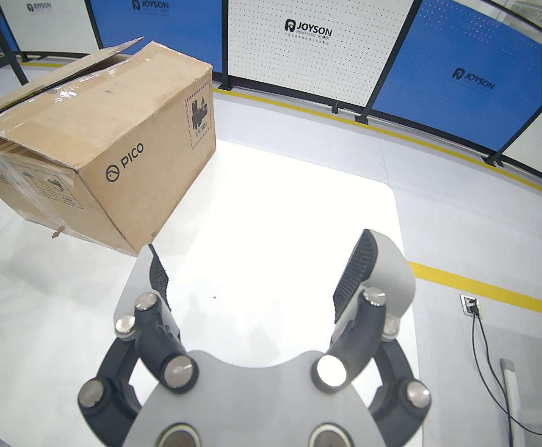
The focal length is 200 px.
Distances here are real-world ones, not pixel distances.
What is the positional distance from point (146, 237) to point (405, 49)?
8.162 feet

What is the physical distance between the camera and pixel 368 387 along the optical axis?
0.246m

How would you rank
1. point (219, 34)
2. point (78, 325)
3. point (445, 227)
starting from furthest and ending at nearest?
point (219, 34)
point (445, 227)
point (78, 325)

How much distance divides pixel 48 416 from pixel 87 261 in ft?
0.590

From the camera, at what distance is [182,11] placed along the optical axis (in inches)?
69.06

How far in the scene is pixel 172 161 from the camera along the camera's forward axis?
1.039ft

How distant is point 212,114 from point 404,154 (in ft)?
6.844

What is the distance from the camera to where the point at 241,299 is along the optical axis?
29.0 cm

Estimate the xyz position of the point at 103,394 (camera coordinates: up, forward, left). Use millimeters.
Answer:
(-54, 64, 52)

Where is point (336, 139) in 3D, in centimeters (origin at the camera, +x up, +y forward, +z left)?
(79.5, 185.6, -67.7)

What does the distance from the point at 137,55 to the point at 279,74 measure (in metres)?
2.192

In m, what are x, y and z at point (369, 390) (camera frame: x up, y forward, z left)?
(-0.200, 0.244, -0.130)

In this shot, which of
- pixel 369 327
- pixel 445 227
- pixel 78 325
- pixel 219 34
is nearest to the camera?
pixel 369 327

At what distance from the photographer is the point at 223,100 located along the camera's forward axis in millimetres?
2046

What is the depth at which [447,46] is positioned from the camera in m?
1.509

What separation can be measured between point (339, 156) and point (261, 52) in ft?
4.371

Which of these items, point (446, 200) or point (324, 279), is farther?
point (446, 200)

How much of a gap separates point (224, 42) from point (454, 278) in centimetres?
268.8

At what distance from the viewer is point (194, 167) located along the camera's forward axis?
39.2cm

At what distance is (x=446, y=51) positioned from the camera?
1536 millimetres

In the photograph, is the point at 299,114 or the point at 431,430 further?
the point at 299,114

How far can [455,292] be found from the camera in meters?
1.051

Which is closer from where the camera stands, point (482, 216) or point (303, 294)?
point (303, 294)
